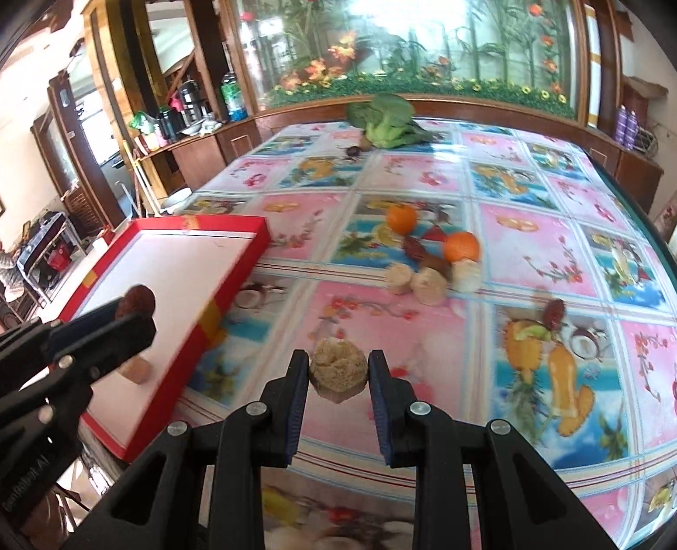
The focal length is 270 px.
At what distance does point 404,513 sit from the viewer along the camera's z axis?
0.092 m

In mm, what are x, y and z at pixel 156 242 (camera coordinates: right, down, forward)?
(-254, -49, 312)

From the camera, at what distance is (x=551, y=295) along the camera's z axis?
172 millimetres

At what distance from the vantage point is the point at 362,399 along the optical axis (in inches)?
5.80

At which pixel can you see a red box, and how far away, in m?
(236, 272), 0.222 m

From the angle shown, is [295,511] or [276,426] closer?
[276,426]

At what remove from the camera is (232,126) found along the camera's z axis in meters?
1.234

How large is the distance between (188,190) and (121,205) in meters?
2.185

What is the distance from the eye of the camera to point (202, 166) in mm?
1384

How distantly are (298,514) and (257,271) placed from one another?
205 mm

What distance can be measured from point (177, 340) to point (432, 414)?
0.207m

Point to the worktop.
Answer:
(538, 263)

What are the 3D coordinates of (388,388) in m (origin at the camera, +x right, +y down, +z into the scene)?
(0.018, 0.040, 0.088)

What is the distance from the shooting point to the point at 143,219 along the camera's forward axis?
32.1cm

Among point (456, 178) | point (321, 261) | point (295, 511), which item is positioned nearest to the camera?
point (295, 511)

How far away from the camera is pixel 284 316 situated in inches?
8.02

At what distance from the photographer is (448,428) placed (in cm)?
6.4

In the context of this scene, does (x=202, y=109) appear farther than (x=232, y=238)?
Yes

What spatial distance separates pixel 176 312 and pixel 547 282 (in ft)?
1.099
